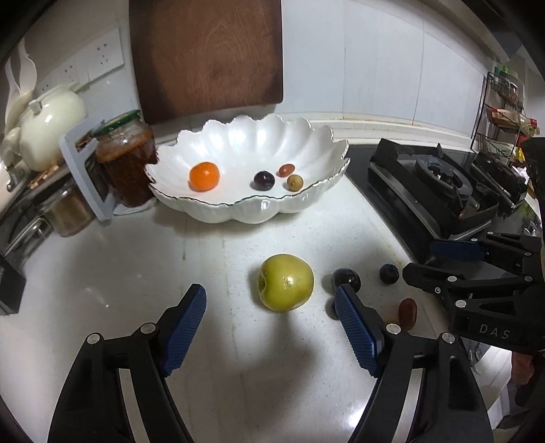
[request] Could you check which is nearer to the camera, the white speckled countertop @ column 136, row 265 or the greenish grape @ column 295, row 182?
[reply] the white speckled countertop
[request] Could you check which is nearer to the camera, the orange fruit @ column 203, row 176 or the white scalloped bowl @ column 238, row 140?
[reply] the orange fruit
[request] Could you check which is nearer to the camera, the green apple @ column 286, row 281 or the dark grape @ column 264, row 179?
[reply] the green apple
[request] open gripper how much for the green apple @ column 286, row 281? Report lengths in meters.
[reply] ~0.046 meters
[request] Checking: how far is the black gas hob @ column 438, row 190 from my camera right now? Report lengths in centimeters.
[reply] ~23.5 centimeters
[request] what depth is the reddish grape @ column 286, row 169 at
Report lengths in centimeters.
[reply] ~30.4 centimeters
